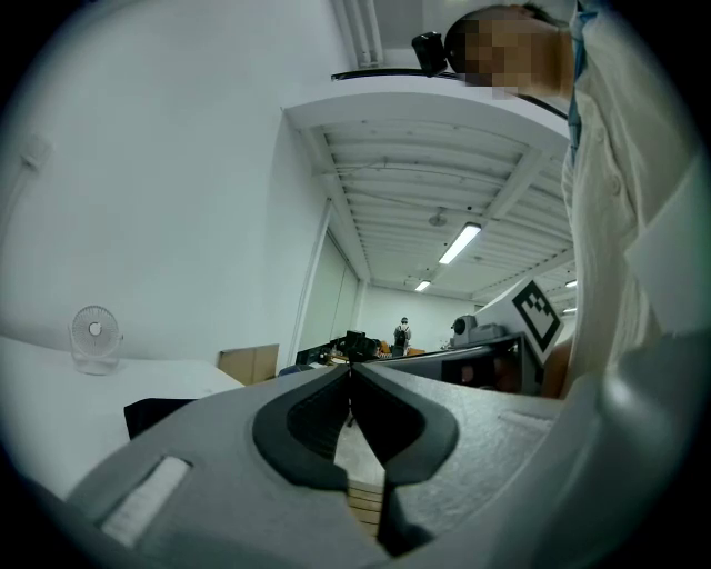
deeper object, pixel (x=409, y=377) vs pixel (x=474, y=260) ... pixel (x=474, y=260)
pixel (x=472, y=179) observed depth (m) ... 1.36
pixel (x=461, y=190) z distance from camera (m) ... 1.59
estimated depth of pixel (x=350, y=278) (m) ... 4.19
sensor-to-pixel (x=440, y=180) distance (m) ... 1.56
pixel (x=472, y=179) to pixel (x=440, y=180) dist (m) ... 0.35
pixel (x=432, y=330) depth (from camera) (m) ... 4.40
